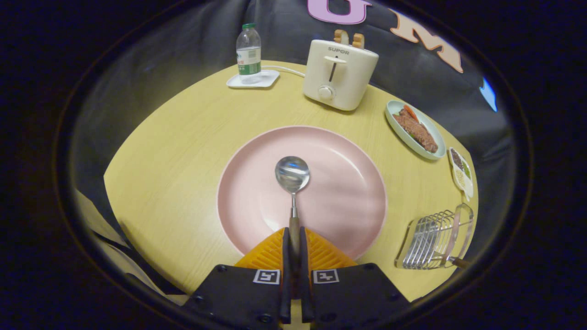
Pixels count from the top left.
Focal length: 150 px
* **the plate at (348, 183) depth value:** 0.20 m
* **the spoon at (292, 174) camera range:** 0.19 m
* **camera depth of the surface at (233, 111):** 0.27 m
* **d(the spoon at (292, 174), the plate at (348, 183)):** 0.08 m
* **farther from viewpoint the surface at (355, 87) vs the surface at (384, 244):** the surface at (355, 87)
* **depth to the surface at (383, 237):** 0.17 m
* **closest to lens, the surface at (222, 95) or the surface at (259, 189):** the surface at (259, 189)
